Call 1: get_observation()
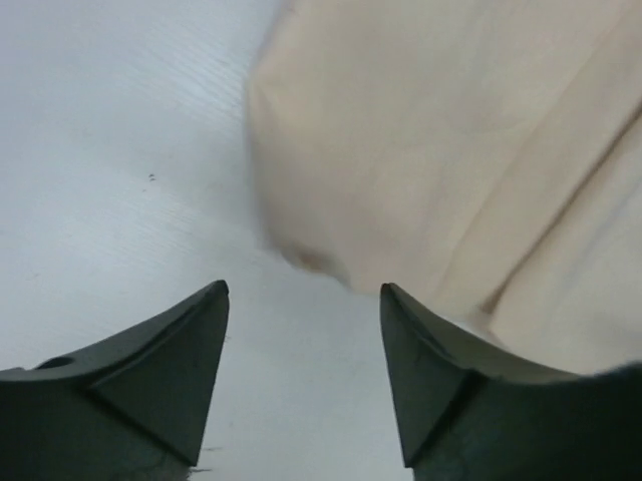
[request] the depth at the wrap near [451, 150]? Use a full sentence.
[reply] The distance from the camera to the wrap near [451, 150] is 29.3 cm.
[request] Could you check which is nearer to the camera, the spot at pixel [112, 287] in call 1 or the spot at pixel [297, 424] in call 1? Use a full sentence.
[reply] In the depth comparison of the spot at pixel [112, 287] in call 1 and the spot at pixel [297, 424] in call 1, the closer one is the spot at pixel [112, 287] in call 1.
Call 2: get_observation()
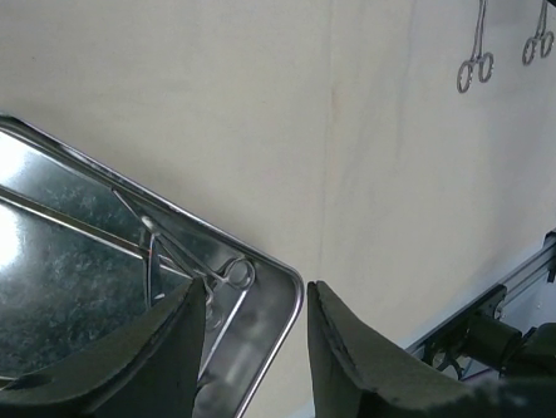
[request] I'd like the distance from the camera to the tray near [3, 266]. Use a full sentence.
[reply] The range from the camera to the tray near [3, 266] is 23.2 cm.
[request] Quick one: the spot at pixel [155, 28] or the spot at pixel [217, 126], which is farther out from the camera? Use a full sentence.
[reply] Of the spot at pixel [217, 126] and the spot at pixel [155, 28], the one with the larger depth is the spot at pixel [217, 126].
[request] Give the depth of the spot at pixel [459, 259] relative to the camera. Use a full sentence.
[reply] The range from the camera to the spot at pixel [459, 259] is 58.6 cm.
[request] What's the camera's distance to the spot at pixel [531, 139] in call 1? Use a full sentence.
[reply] The depth of the spot at pixel [531, 139] in call 1 is 29.6 cm.
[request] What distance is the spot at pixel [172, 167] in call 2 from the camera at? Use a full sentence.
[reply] The spot at pixel [172, 167] in call 2 has a depth from the camera of 28.0 cm.
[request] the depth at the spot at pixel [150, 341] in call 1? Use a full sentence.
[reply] The camera is separated from the spot at pixel [150, 341] in call 1 by 8.8 cm.
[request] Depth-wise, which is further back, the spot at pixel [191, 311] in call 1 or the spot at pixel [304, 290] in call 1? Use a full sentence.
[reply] Between the spot at pixel [304, 290] in call 1 and the spot at pixel [191, 311] in call 1, the one that lies farther from the camera is the spot at pixel [304, 290] in call 1.
